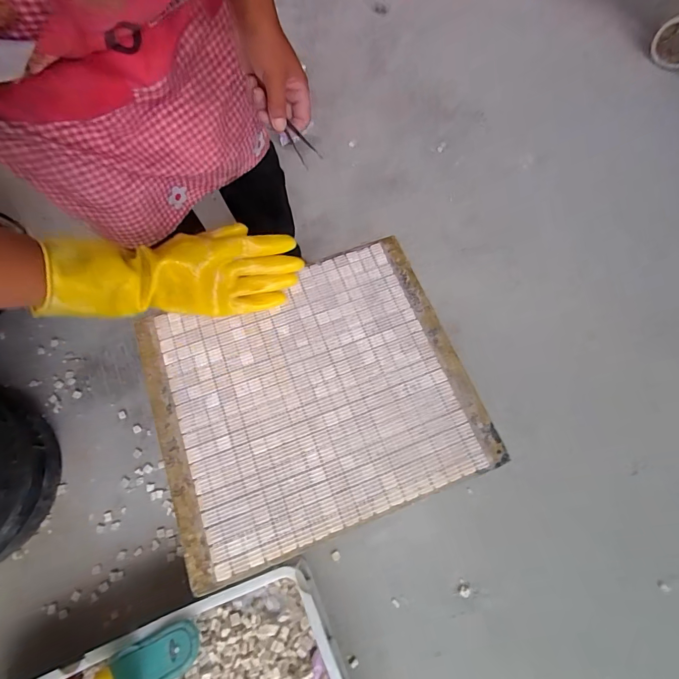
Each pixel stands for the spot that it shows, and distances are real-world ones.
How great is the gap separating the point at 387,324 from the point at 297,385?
14.0cm

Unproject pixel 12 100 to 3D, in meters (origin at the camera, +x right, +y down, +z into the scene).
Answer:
(-0.318, -0.233, 0.383)

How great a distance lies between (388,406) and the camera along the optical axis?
471mm

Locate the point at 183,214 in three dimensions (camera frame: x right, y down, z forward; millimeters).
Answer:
(-251, -202, 634)

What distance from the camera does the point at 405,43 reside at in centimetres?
142.3

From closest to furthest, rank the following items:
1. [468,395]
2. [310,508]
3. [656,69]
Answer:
[310,508], [468,395], [656,69]

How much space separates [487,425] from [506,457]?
1.58 inches

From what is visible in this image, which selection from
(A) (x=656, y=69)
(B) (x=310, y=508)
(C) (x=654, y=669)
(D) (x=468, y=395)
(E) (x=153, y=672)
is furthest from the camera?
(A) (x=656, y=69)

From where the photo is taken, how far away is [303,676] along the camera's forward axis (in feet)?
2.038

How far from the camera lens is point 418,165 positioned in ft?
4.051

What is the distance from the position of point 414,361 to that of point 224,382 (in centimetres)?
23.4

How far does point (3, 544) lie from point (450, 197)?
1.345m

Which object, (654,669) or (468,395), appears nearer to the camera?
(468,395)

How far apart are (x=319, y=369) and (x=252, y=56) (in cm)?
34.0

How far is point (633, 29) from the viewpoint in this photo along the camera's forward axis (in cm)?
130.6

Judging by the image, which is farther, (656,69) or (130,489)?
(656,69)

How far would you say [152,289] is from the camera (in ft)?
1.456

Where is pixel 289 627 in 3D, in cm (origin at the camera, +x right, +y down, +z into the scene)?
(-8.5, 49.3, 67.4)

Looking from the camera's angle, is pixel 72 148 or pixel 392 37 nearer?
pixel 72 148

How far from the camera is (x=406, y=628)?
75.4 cm

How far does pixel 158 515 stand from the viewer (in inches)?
32.26

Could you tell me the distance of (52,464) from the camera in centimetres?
81.9

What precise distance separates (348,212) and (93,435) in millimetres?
892
